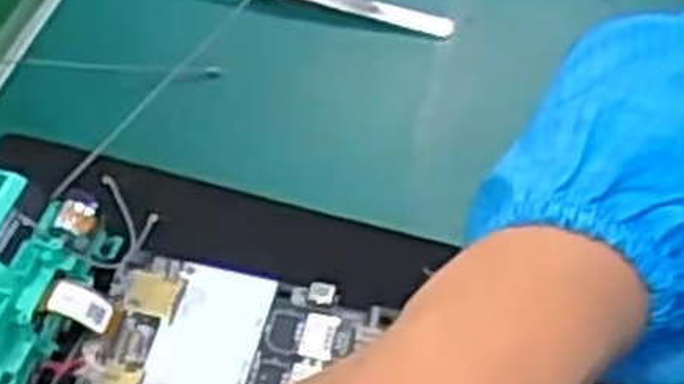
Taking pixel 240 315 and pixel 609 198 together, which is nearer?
pixel 609 198

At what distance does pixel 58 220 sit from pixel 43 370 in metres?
0.05

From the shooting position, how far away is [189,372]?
1.210 feet

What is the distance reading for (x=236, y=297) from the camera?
39.0 centimetres

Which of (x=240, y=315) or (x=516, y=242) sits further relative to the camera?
(x=240, y=315)

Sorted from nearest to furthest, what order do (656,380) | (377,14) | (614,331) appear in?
(614,331)
(656,380)
(377,14)

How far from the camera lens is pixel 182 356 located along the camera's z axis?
37.3cm

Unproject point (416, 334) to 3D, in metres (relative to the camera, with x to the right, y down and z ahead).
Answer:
(0.019, 0.036, 0.296)

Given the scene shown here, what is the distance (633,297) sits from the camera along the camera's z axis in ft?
1.02

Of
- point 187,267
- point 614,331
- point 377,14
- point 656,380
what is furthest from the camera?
point 377,14

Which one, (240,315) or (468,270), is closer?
(468,270)

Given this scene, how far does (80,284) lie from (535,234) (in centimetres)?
14.9

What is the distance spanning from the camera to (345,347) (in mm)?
382

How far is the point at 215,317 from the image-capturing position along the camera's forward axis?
38.4cm

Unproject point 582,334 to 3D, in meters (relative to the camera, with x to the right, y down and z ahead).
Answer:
(0.062, 0.036, 0.299)

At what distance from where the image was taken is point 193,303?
1.272ft

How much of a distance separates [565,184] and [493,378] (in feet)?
0.23

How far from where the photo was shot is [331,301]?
38.9 centimetres

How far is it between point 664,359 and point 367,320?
95mm

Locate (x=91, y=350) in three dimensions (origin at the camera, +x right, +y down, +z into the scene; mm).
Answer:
(-79, 50, 370)

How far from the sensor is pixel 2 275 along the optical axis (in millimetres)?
358

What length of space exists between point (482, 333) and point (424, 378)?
0.02m

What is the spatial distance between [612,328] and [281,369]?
0.377 ft
